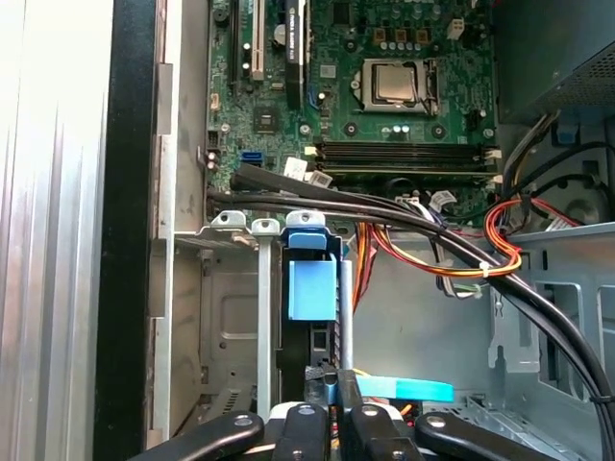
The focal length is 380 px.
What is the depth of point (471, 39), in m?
0.329
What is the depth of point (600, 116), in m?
0.321
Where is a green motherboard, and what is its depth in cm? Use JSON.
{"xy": [396, 79], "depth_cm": 31.9}
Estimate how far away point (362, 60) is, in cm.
32.3
